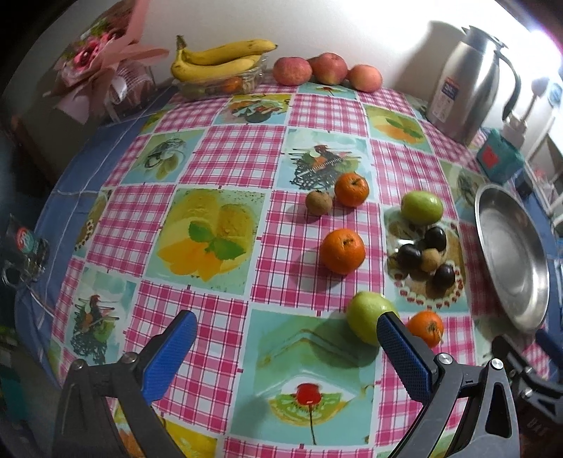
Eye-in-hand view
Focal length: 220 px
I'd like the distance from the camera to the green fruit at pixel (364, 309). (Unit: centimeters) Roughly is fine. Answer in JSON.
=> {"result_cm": 15}
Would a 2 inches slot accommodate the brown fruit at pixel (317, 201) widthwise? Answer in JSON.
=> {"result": true}
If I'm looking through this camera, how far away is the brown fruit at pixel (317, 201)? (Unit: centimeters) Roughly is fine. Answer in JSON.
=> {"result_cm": 20}
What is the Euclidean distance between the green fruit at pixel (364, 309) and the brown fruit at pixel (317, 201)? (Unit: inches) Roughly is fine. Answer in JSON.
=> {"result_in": 4}
